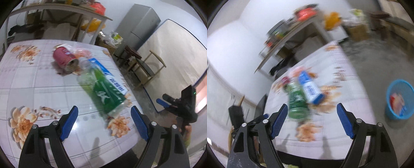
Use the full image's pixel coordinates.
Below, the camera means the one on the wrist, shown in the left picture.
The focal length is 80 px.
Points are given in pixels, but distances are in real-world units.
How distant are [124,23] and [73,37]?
1382 mm

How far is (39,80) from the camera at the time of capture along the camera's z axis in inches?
7.47

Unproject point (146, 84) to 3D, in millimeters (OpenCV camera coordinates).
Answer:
(923, -71, 1542)

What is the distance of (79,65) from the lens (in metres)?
0.286

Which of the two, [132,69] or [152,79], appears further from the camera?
[132,69]

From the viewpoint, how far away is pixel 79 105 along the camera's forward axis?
215 mm

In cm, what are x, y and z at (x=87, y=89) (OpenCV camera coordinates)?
(-5.4, 0.7, 26.5)

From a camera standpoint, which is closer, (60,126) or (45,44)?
(60,126)

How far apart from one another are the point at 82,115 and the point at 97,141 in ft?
0.269

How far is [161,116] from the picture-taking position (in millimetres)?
1324

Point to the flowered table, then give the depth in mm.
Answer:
(38, 84), 183 mm

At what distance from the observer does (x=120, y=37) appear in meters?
1.560

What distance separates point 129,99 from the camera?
332 mm

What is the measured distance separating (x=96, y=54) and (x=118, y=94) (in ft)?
1.087

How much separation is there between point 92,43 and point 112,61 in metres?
0.450

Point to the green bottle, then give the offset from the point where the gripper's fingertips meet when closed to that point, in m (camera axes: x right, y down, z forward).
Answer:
(103, 93), offset (0.000, -0.019, 0.086)

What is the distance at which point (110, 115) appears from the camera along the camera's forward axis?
0.769 feet

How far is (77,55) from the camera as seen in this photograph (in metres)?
0.294

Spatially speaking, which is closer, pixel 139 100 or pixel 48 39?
pixel 48 39
